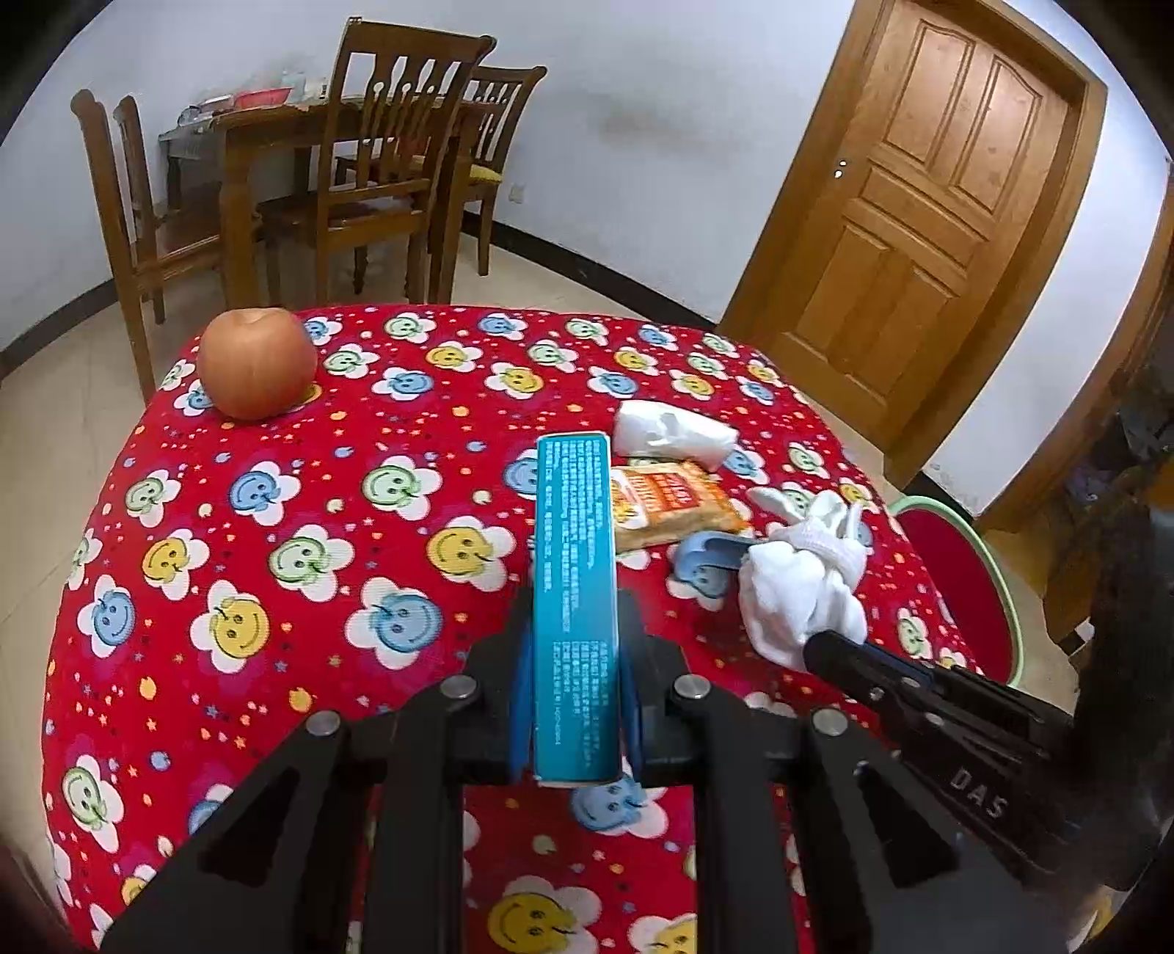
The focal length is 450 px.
Quick check: is the blue-and-white carton box at (574, 602) more than 4 centimetres wide? no
What horizontal direction, left or right, takes the apple to the crumpled white wrapper in this picture? right
Taking the apple as reference, does the blue-and-white carton box at (574, 602) lie to the right or left of it in the picture? right
Keeping the orange snack packet where it is, which way must the apple be moved to reach it, right or left? right
To reach the blue-and-white carton box at (574, 602) in this image, which way should the crumpled white wrapper go vertically? down
